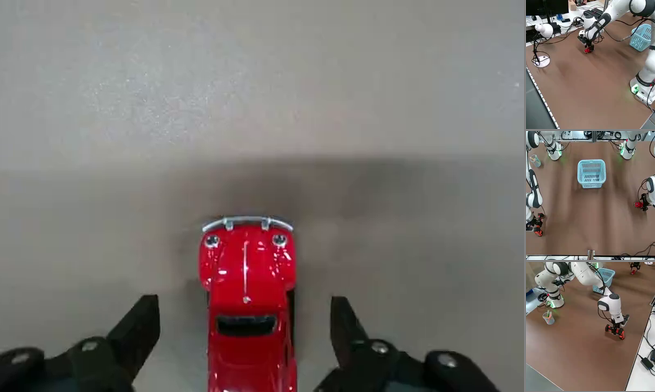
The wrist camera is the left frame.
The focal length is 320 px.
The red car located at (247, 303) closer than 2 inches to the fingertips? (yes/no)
Yes.
